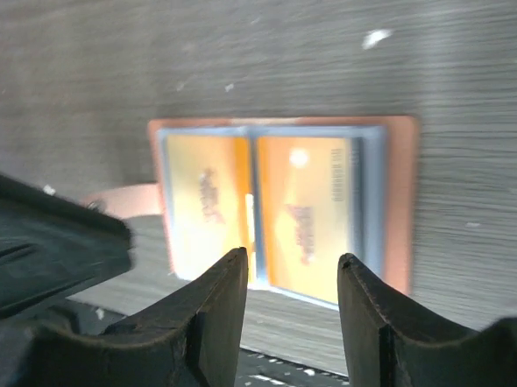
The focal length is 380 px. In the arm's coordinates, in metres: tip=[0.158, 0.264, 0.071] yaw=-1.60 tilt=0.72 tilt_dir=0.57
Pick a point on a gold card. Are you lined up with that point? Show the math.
Gold card: pixel (304, 162)
Where the gripper would land if it went straight down: (334, 226)
Gap right in the picture ≈ -0.015 m
Gap up in the picture ≈ 0.032 m
Picture right, in the arm's axes = (cos(yaw), sin(yaw)) = (cos(-1.60), sin(-1.60)) = (-0.029, -1.000)
Picture up, in the arm's axes = (-sin(yaw), cos(yaw)) = (1.000, -0.029)
Move = gap right * picture right + gap up * picture up = -0.015 * (-0.029, -1.000) + 0.032 * (1.000, -0.029) = (0.032, 0.014) m
New position = tip + move = (0.158, 0.264) + (0.032, 0.014) = (0.190, 0.278) m
Length of the move = sqrt(0.032^2 + 0.014^2) = 0.035 m
Lined up (within 0.02 m)? 0.035 >= 0.02, so no
